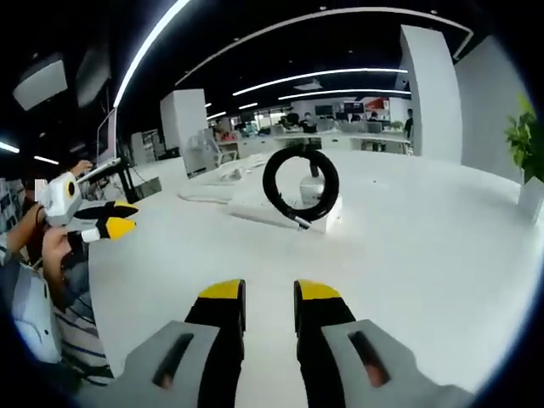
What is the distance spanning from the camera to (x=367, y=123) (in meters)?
3.269

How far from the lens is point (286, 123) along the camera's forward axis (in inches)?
191.36

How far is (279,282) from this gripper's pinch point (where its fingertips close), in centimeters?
6.1

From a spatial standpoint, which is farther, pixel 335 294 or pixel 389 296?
pixel 389 296

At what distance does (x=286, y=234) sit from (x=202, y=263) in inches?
5.06

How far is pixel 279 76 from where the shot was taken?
3.913 m

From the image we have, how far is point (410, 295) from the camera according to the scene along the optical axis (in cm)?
12.2

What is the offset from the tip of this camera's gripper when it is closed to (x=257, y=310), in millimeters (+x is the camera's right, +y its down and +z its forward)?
(-23, 48, 21)

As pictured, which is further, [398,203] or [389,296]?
[398,203]

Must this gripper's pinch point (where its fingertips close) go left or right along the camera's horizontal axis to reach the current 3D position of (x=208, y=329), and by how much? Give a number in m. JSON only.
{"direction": "left", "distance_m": 0.037}

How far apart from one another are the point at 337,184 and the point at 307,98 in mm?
5574

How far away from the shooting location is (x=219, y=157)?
3004 millimetres

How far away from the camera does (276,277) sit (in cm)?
18.8

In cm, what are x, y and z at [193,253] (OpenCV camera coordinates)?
(-11.5, 7.6, 24.2)

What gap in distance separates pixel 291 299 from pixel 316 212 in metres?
0.110

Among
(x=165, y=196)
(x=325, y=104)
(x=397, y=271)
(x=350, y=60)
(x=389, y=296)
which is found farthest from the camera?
(x=325, y=104)

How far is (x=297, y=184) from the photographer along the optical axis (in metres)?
0.461

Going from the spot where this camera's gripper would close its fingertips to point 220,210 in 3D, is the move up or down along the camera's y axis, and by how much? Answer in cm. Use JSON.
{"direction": "up", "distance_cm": 3.8}

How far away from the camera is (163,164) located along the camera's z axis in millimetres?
1772

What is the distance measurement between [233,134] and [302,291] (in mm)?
4457

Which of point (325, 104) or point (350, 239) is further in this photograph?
point (325, 104)

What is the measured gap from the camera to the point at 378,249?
19.8 centimetres

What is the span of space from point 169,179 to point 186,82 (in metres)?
3.293

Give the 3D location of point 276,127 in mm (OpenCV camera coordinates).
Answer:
(149, -1839, 4093)

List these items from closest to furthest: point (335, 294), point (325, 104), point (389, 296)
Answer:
1. point (335, 294)
2. point (389, 296)
3. point (325, 104)

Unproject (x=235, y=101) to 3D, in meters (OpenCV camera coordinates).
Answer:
(-1.048, -3.055, 4.735)

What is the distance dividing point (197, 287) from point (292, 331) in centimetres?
11.9
